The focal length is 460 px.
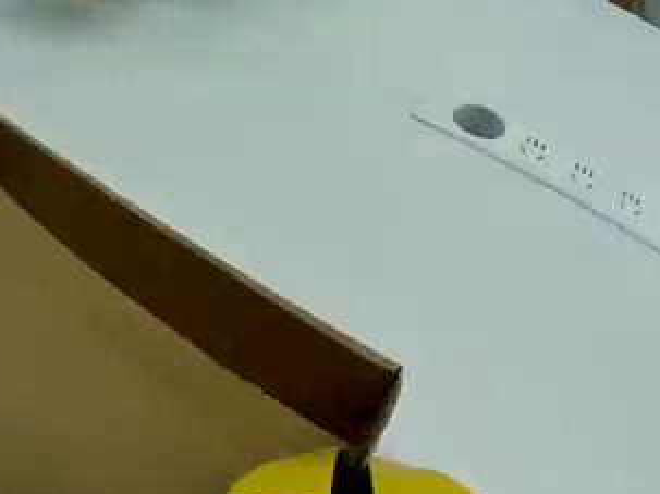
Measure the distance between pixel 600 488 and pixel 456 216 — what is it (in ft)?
0.552

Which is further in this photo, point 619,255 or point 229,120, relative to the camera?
point 229,120

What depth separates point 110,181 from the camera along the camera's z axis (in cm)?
25.6

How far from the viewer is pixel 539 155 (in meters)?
0.303

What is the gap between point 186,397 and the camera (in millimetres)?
175

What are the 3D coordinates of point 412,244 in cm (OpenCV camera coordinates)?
(4.4, -0.1, 24.2)

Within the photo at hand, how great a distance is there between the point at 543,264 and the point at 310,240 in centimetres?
13.2

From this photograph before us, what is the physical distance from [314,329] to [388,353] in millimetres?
63

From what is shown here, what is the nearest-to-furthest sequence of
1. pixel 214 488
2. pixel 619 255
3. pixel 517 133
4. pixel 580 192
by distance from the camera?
pixel 214 488, pixel 619 255, pixel 580 192, pixel 517 133

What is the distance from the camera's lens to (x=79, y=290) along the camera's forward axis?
7.84 inches

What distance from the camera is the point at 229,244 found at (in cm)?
23.4

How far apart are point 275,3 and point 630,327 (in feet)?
1.407

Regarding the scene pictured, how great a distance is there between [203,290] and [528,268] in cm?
17.2

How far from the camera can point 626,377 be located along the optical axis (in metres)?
0.199

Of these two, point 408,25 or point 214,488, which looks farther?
point 408,25

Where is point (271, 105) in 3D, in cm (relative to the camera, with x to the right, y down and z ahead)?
(-4.2, -9.9, 31.0)

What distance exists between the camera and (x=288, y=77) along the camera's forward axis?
1.097 ft

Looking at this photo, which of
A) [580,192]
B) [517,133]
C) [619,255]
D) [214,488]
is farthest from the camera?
[517,133]

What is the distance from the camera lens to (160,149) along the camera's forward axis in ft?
0.903

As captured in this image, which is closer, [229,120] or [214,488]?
[214,488]

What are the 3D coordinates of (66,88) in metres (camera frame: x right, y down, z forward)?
(-0.218, -0.131, 0.317)

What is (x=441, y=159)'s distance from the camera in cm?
28.8

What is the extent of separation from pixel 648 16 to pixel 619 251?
272.9 cm
